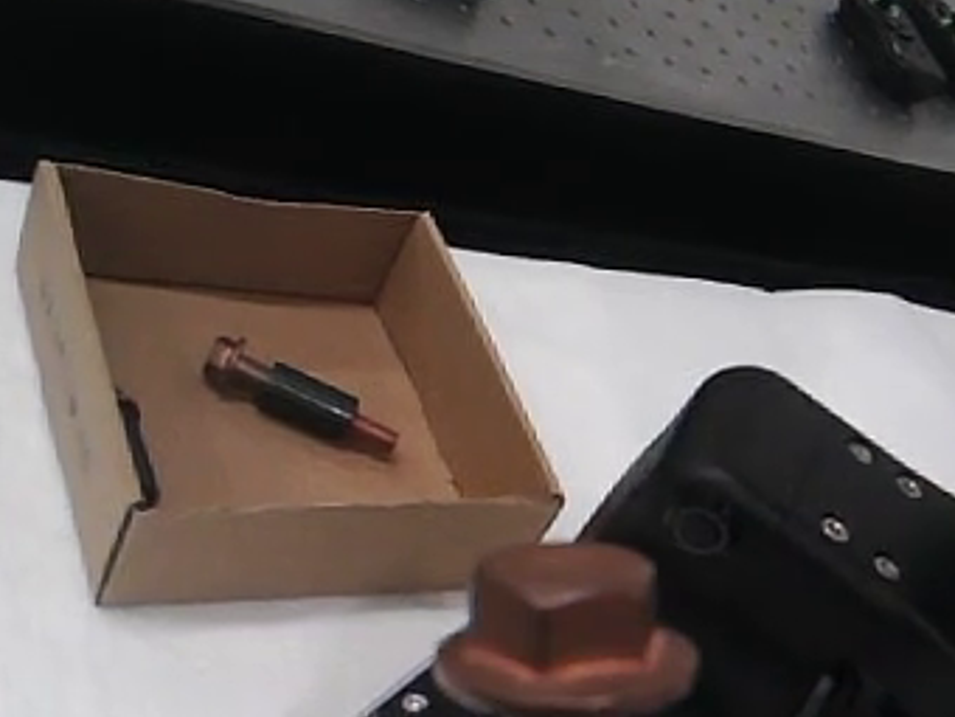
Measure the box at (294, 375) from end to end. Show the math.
Physical span ≈ 15.4 cm
Edge pixels: (42, 386), (502, 366)
Span in the image = √((502 - 42)² + (386 - 366)²) = 460 px
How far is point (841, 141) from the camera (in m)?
0.737
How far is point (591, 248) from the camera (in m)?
0.693
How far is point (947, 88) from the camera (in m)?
0.832
